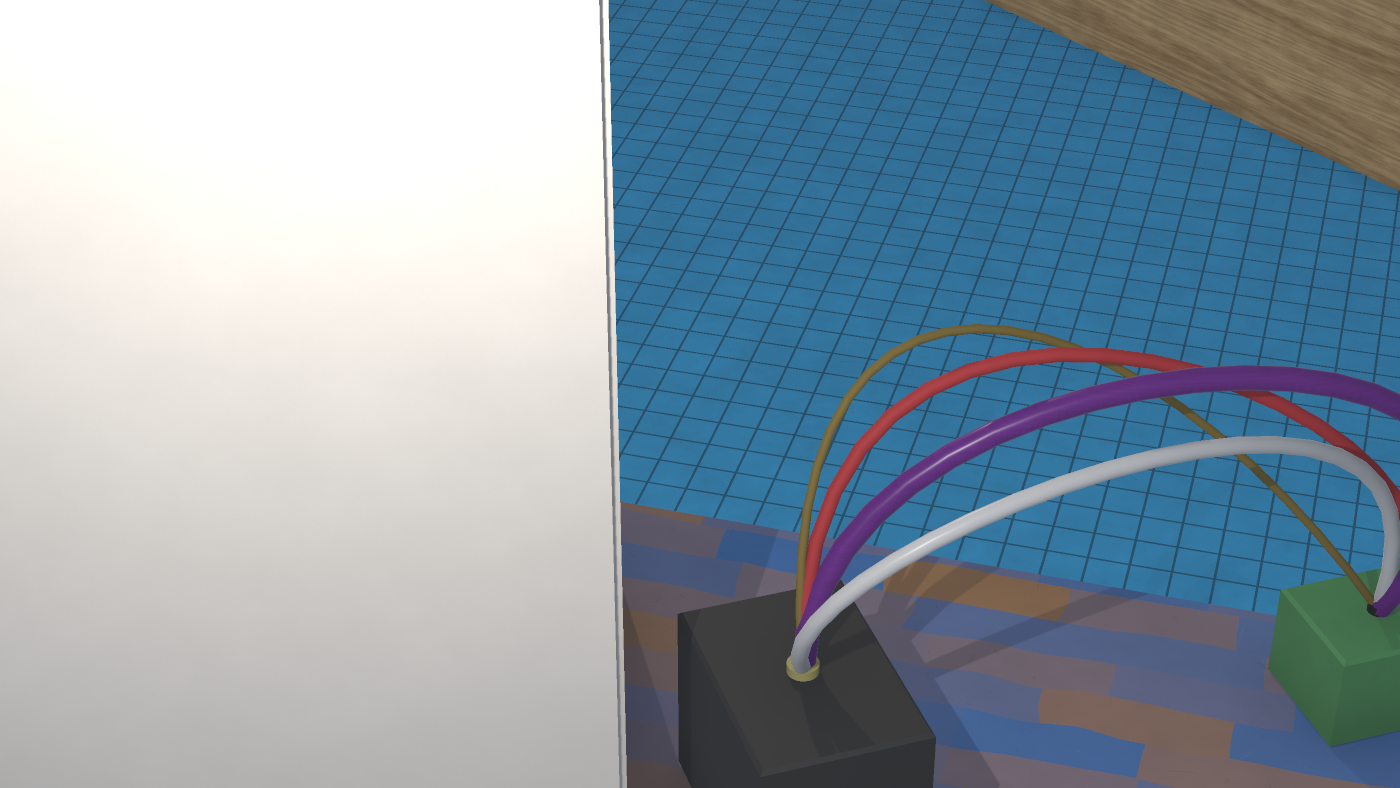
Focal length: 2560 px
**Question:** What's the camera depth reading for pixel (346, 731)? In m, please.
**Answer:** 1.13

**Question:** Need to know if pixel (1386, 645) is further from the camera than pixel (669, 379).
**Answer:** No.

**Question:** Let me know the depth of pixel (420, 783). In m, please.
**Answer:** 1.15

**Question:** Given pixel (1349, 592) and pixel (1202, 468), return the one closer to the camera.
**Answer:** pixel (1349, 592)

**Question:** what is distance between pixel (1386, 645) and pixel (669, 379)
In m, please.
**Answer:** 1.96

